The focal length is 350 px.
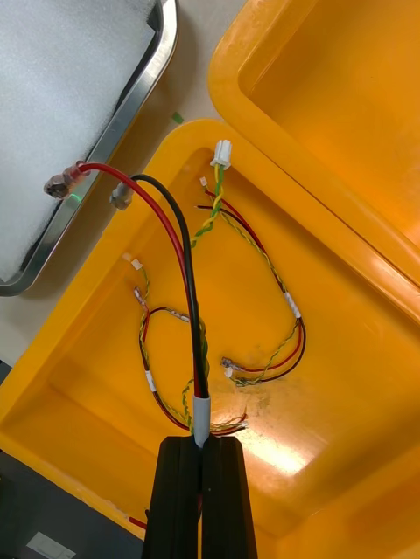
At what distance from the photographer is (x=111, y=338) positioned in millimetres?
307

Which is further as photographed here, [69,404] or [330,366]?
[69,404]

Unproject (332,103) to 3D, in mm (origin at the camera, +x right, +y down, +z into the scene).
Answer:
(85, -115, 224)

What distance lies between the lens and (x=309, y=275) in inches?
10.43

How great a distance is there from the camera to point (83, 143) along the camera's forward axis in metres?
0.248

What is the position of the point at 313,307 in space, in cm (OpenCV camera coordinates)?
(8.8, 2.3, 27.3)

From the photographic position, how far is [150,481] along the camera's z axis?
1.066 ft

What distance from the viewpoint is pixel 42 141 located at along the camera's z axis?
0.251 meters

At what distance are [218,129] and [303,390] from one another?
0.749 ft

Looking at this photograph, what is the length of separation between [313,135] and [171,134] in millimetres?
107

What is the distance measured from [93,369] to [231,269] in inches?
6.44

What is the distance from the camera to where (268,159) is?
181 millimetres

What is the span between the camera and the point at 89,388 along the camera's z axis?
32.9cm

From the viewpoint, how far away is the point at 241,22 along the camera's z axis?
16.1 cm

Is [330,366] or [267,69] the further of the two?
[330,366]

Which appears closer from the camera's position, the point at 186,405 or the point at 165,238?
the point at 165,238

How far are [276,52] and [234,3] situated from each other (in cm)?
4.0
